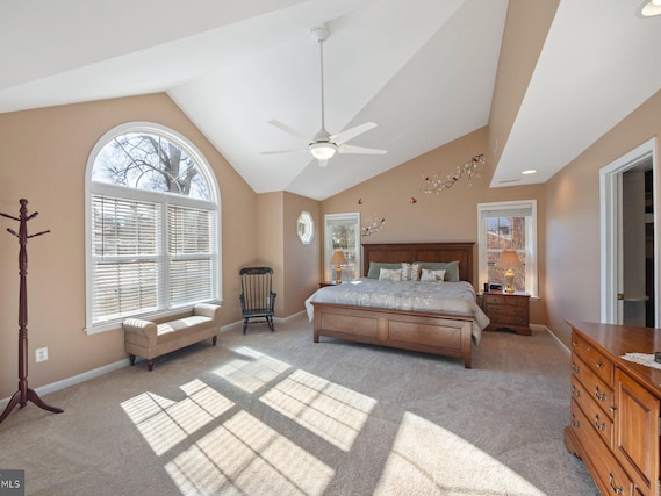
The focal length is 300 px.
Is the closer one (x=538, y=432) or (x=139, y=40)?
(x=139, y=40)

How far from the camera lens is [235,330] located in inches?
193

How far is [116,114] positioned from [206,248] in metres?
2.05

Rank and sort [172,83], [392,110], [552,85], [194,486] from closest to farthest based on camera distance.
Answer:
[194,486], [552,85], [172,83], [392,110]

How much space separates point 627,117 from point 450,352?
2705 mm

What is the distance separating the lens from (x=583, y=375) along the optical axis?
1911 millimetres

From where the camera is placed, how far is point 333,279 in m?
6.75

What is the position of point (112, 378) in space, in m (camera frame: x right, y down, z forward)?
(-2.32, 1.38, 3.06)

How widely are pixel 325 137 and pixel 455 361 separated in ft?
9.73

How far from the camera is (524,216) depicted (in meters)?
5.32

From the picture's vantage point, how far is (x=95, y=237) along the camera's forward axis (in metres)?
3.13

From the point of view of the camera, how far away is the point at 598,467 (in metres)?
1.67

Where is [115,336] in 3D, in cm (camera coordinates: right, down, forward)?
(-245, 101, 328)

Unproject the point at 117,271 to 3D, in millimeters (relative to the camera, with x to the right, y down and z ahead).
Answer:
(-2471, 271, 3347)

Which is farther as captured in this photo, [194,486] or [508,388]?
[508,388]

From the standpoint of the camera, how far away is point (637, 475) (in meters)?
1.32

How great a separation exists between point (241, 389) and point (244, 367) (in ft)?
1.78

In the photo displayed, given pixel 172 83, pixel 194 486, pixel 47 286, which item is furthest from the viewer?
pixel 172 83

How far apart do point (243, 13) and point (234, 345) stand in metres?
3.74

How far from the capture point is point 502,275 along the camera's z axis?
550 centimetres

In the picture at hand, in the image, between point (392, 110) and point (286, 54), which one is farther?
point (392, 110)

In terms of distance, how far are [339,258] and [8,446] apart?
16.0 feet

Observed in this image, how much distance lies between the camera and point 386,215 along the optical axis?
6219 millimetres
